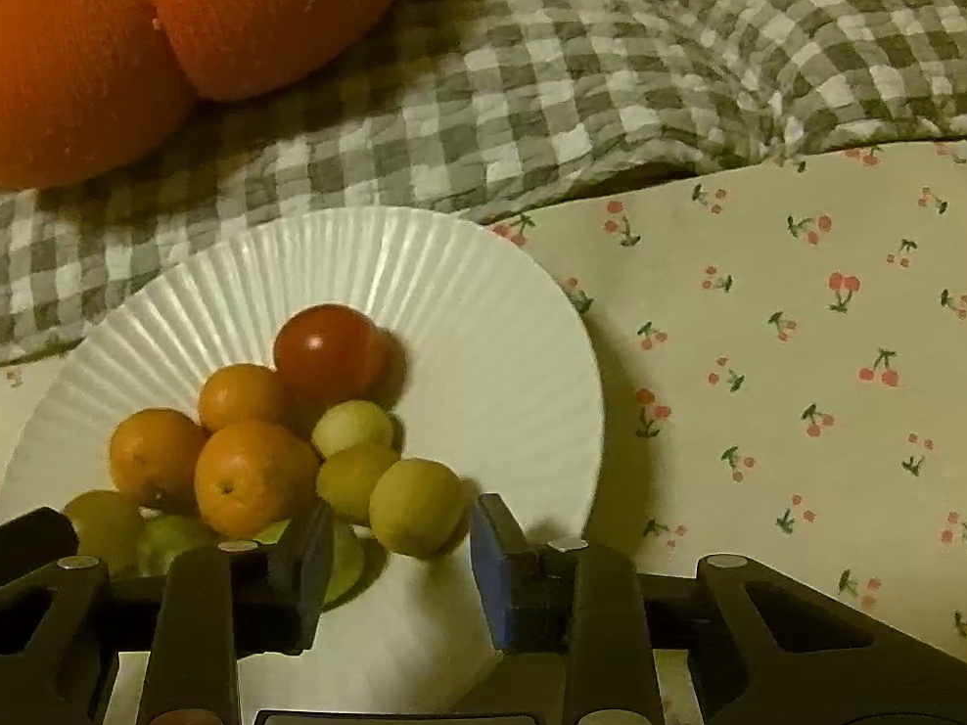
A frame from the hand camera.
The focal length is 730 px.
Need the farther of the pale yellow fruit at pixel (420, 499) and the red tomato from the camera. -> red tomato
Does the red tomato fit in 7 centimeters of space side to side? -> Yes.
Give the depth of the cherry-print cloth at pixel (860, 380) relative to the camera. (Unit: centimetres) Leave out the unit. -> 20.8
